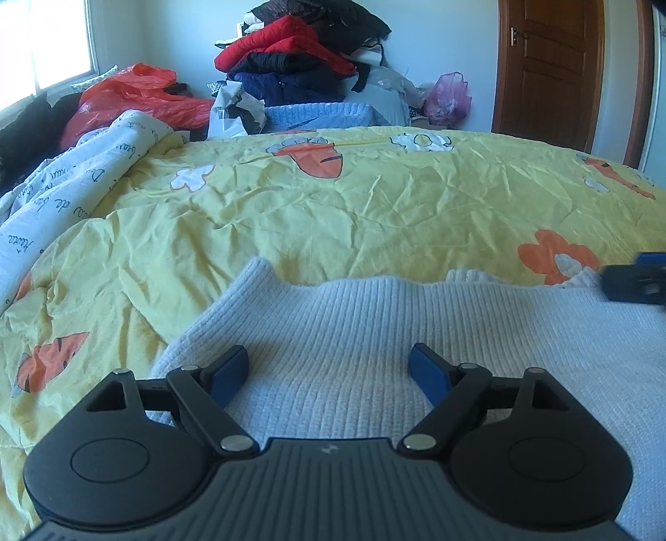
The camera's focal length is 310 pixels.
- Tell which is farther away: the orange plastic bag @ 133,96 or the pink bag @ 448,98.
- The pink bag lies farther out.
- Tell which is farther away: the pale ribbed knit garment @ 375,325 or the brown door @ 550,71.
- The brown door lies farther out.
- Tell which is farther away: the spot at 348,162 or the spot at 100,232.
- The spot at 348,162 lies farther out.
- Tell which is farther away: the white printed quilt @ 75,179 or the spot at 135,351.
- The white printed quilt @ 75,179 lies farther out.
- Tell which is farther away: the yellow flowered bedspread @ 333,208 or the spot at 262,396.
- The yellow flowered bedspread @ 333,208 lies farther out.
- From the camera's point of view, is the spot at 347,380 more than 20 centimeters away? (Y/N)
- N
